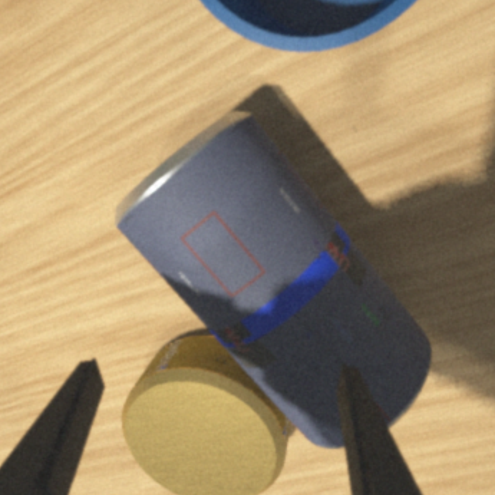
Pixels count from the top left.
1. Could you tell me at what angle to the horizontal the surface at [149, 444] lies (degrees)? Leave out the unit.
0
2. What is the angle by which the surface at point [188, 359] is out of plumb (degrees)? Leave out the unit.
0
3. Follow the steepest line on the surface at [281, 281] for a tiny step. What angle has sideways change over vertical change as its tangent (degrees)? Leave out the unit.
65
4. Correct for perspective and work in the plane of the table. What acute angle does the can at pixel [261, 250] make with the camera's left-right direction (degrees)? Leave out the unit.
49
